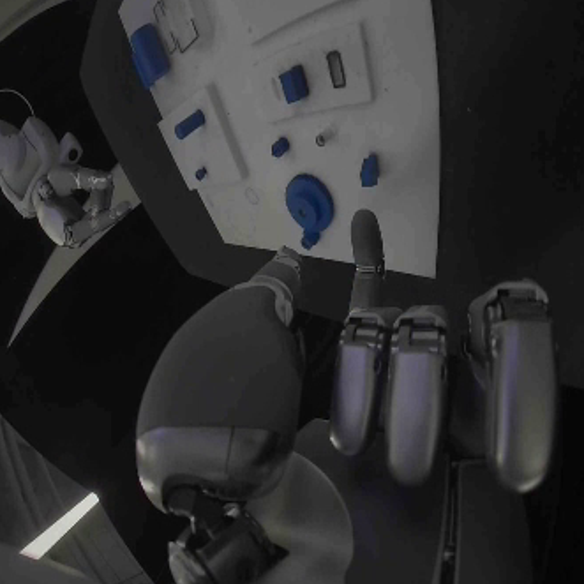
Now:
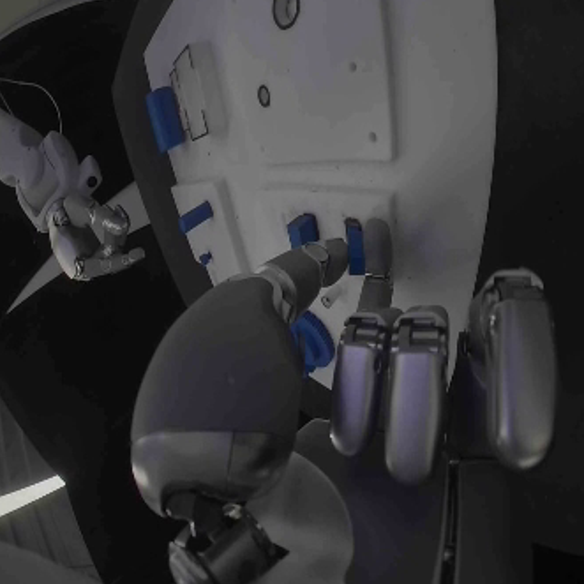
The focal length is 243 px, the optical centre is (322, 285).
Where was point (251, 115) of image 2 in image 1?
[238, 3]
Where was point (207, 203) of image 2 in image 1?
[198, 111]
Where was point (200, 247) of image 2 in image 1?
[193, 164]
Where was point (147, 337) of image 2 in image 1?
[147, 326]
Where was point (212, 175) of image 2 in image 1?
[200, 85]
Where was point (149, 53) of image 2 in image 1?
[124, 8]
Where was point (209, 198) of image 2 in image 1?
[199, 105]
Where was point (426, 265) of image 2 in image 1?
[396, 71]
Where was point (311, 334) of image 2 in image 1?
[309, 191]
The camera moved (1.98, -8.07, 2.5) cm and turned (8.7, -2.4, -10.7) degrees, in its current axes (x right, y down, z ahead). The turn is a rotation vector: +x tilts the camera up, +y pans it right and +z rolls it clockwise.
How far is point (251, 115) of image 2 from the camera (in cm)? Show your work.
Same point in image 1: (238, 3)
Lens distortion: too large to triangulate
Estimated depth ~ 15.6 cm
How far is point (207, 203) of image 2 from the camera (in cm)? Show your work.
Same point in image 1: (198, 111)
Lens distortion: too large to triangulate
Estimated depth ~ 24.6 cm
